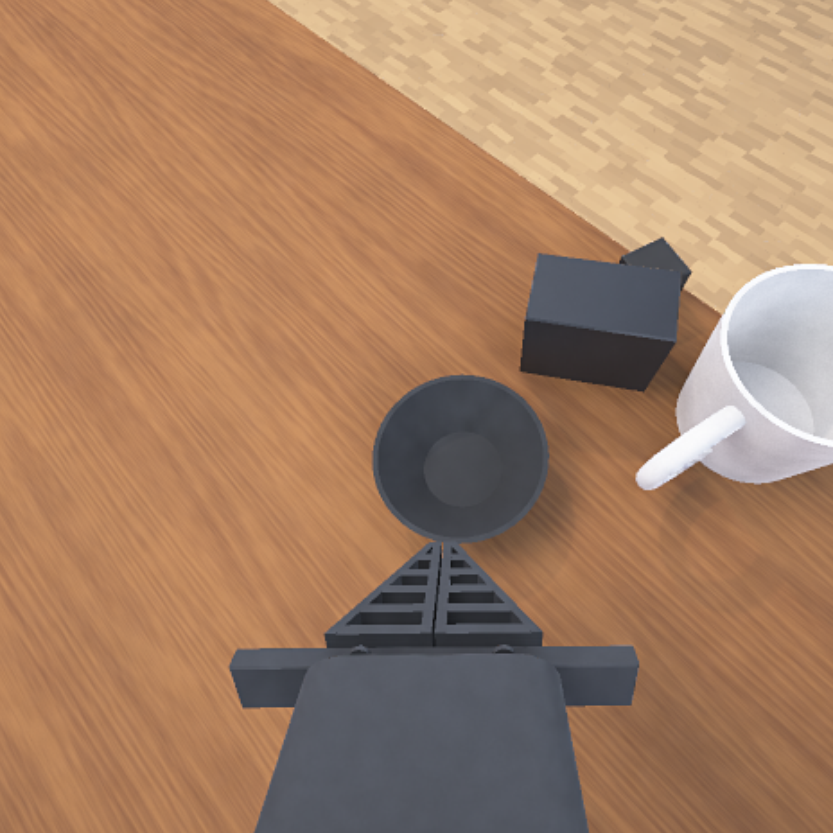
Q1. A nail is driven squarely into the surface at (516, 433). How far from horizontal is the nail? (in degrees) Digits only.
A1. 39

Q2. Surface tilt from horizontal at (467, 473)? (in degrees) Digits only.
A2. 0

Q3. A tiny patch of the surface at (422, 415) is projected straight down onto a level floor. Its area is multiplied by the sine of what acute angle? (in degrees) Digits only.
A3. 39

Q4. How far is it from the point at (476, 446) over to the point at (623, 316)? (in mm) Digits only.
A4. 94

